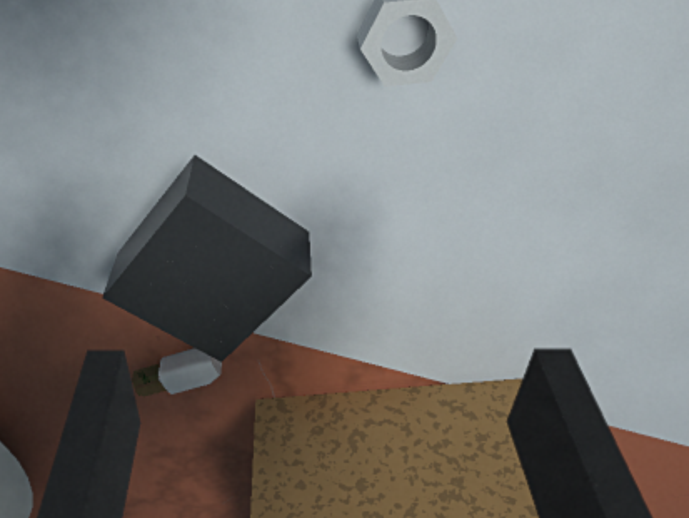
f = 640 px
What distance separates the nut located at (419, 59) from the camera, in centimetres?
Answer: 20.9 cm.
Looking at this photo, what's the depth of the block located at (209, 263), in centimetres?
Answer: 22.5 cm.
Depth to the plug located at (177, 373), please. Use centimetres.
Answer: 28.0 cm.
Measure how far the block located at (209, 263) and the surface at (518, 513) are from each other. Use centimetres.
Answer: 15.7 cm.
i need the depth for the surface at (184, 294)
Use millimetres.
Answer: 233 mm.
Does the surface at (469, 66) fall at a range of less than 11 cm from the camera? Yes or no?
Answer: No.
